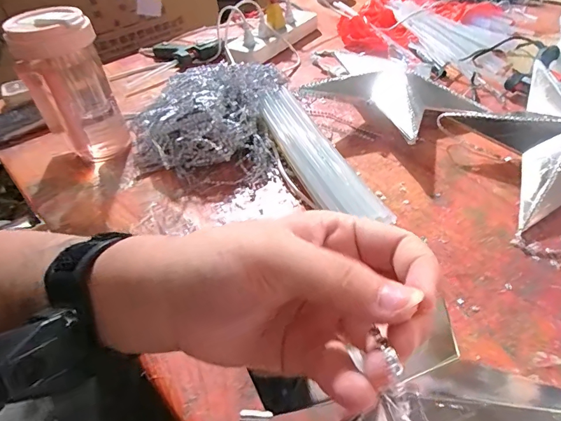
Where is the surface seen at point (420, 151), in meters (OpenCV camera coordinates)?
(0.179, -0.076, 0.479)

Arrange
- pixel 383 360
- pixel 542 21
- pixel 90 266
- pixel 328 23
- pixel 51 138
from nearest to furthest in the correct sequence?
pixel 383 360, pixel 90 266, pixel 51 138, pixel 542 21, pixel 328 23

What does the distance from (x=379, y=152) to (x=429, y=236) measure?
0.15 meters

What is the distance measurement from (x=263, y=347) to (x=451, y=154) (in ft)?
1.23

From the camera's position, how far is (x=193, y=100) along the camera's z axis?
1.578 ft

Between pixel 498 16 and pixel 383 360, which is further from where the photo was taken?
pixel 498 16

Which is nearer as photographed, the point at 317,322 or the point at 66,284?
the point at 317,322

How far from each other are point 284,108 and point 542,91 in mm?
326

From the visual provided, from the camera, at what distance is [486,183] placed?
0.42m

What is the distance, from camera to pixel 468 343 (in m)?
0.30

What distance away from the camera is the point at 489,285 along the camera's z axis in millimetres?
333

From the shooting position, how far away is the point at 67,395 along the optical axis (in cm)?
47.0

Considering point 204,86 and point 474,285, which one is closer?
point 474,285

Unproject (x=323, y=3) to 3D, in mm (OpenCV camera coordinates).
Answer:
(110, -523, 943)

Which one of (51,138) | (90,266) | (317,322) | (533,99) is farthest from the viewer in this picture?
(51,138)

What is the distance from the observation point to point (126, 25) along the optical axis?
1644mm

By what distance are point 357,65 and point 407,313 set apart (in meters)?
0.53

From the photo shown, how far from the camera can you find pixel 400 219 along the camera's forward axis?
0.40m

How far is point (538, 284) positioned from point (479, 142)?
8.02 inches

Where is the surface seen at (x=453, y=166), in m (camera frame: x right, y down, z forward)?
(0.208, -0.053, 0.449)

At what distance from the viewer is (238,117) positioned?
0.50 metres

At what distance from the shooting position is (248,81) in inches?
20.75

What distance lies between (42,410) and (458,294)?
442mm
